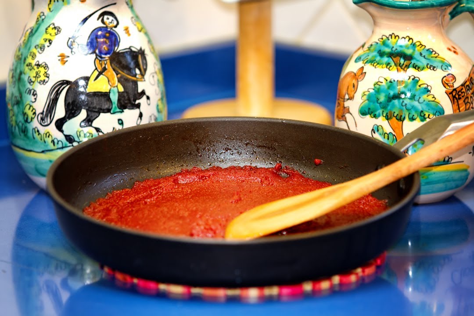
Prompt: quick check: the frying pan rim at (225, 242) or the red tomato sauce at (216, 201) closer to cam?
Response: the frying pan rim

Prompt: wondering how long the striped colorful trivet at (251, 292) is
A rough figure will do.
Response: 18 cm

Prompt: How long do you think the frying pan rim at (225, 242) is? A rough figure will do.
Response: 24 cm

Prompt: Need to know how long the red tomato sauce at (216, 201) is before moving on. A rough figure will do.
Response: 23 cm

